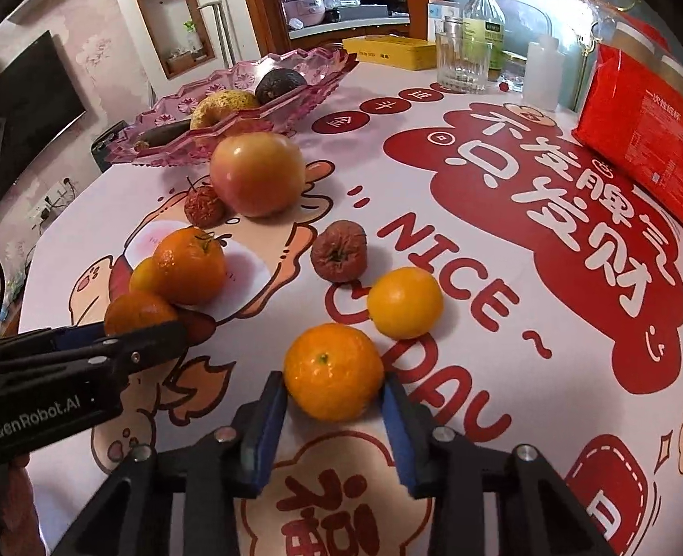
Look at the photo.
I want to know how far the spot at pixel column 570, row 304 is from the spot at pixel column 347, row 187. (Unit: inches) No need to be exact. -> 7
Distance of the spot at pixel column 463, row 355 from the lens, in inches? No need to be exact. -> 5
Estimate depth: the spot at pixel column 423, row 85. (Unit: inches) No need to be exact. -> 13
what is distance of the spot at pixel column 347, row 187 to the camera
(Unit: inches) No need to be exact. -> 8
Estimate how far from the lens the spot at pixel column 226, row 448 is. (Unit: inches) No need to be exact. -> 3
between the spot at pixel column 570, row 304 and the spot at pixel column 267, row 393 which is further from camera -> spot at pixel column 570, row 304
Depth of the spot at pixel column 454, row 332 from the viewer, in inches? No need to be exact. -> 5
